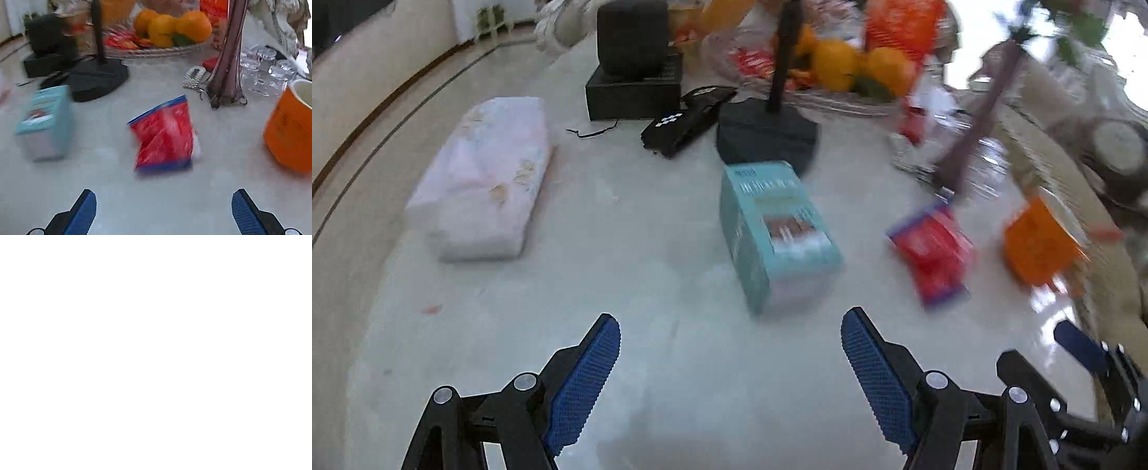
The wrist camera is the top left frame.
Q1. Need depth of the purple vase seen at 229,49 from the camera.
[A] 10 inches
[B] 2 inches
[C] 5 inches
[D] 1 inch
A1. [A]

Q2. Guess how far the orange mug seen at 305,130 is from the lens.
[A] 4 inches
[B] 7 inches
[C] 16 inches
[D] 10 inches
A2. [B]

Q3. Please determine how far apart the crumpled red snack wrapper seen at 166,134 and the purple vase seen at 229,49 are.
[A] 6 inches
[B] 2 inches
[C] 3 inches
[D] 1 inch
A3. [A]

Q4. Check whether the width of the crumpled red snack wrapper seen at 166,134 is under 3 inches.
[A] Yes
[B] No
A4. [A]

